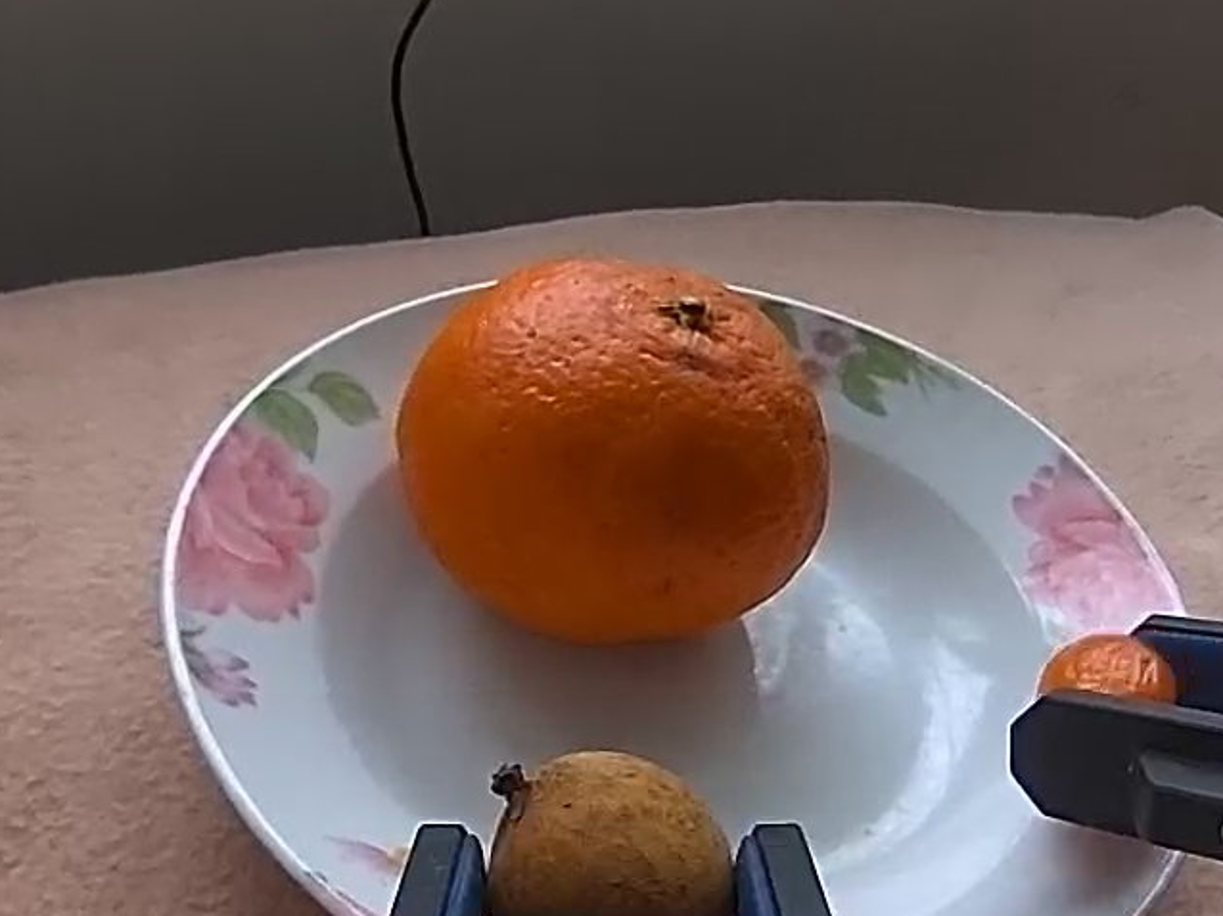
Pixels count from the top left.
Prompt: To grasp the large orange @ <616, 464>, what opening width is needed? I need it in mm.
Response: 71

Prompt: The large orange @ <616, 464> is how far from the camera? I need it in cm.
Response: 17.5

